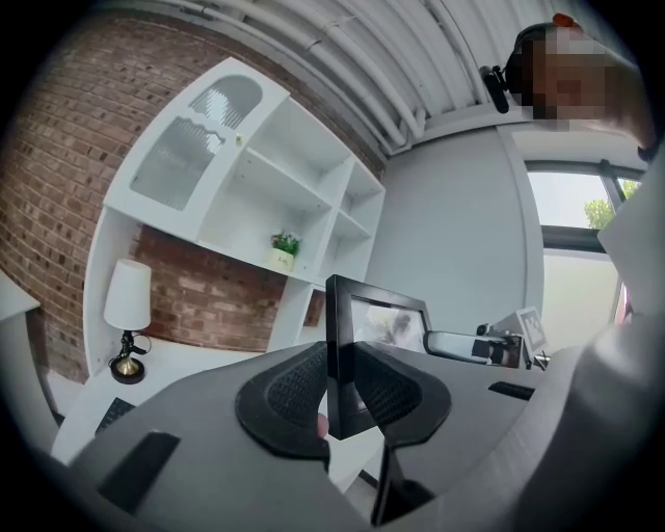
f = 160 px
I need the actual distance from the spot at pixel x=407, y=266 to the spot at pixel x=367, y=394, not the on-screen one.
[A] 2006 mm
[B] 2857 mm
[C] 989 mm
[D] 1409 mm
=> [C] 989 mm
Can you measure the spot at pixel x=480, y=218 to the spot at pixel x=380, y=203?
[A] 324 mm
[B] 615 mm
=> [B] 615 mm
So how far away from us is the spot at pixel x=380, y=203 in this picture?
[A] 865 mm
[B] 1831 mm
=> [A] 865 mm
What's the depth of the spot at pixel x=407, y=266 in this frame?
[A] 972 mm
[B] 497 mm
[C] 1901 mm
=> [A] 972 mm
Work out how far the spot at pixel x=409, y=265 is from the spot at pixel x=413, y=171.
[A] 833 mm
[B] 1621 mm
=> [A] 833 mm
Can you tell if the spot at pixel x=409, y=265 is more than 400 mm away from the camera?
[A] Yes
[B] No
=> [A] Yes
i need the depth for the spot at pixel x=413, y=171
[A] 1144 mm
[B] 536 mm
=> [A] 1144 mm
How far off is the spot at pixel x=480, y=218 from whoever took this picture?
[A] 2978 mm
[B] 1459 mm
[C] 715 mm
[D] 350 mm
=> [C] 715 mm
